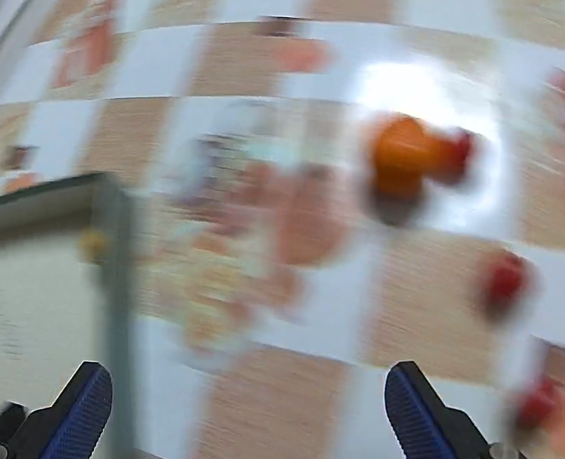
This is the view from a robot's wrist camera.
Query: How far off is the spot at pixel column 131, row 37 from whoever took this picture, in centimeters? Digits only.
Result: 28.0
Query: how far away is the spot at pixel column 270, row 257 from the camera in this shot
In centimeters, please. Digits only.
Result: 19.7
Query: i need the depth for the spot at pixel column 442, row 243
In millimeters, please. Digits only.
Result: 183
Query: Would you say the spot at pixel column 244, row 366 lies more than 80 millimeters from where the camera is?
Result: yes
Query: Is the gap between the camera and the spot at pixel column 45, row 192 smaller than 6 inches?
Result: no
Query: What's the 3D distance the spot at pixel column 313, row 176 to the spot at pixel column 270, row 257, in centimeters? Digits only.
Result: 4.6
